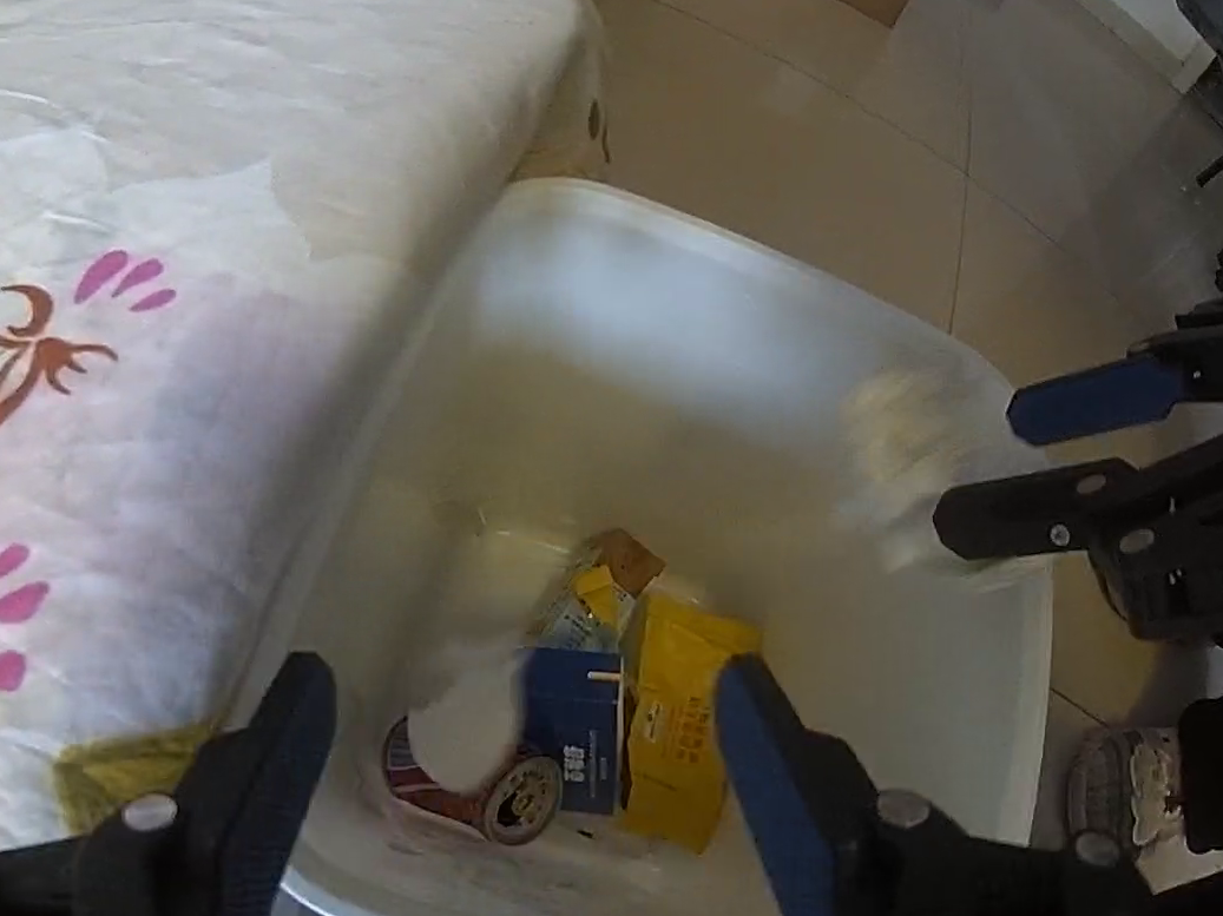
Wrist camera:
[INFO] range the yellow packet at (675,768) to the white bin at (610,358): 21 cm
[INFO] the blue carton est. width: 5 cm
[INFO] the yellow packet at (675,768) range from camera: 34 cm
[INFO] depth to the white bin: 29 cm
